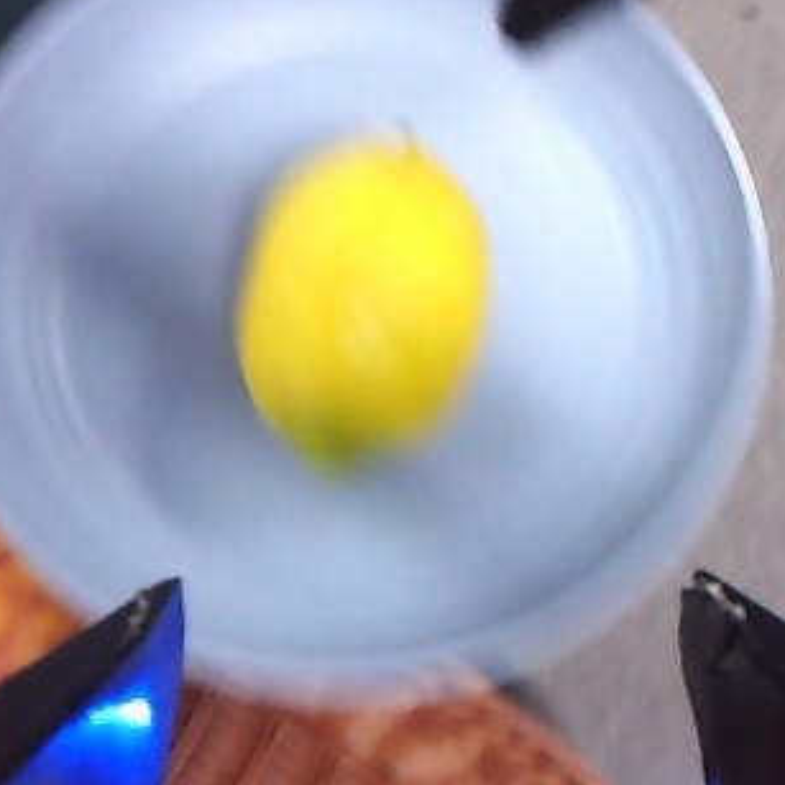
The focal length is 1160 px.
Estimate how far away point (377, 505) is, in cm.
27.8
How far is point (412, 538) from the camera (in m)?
0.275
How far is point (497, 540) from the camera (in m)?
0.273
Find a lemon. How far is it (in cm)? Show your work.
Pixel: (369, 264)
Opposite edges: (361, 139), (361, 458)
Apparent size = 458 - 139 = 319 px
True size ≈ 7.3 cm
Depth = focal length · true size / apparent size = 1160 · 7.3 / 319 = 26.5 cm
